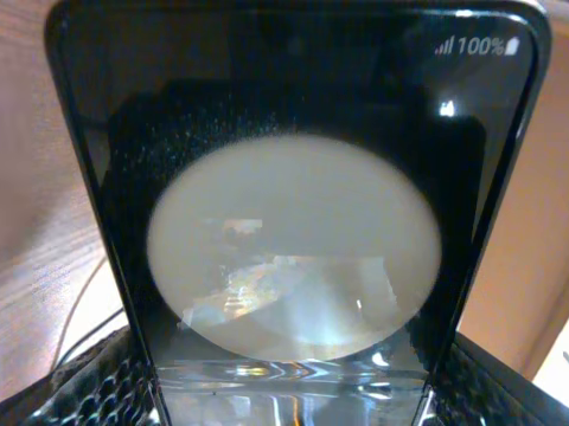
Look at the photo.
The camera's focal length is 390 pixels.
Operator: Give me the range from the camera to the point at <522, 361>. Give it in inches. Just the number.
Robot: 36.7
Operator: From the camera, how far is the point at <288, 81>? Give it in inches. Just the number.
Robot: 2.4
Operator: Guess how far the point at <421, 323> is from the lens. Give it in inches. Just the number.
Robot: 3.2
Operator: Quick one: depth of the point at <366, 247>? Give it in inches. Just the number.
Robot: 2.9
Operator: depth of the point at <366, 86>
Give it in inches. Just the number.
Robot: 2.4
Operator: What is the distance between the camera and the point at <344, 173>? Give it in inches. Just the number.
Robot: 2.6
